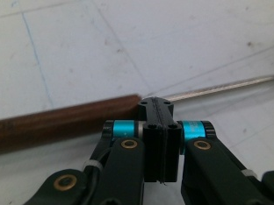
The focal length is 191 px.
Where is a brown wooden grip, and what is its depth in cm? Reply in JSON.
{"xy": [37, 124], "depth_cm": 10.5}
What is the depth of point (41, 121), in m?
0.11
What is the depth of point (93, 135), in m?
0.10
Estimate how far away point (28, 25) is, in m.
0.16
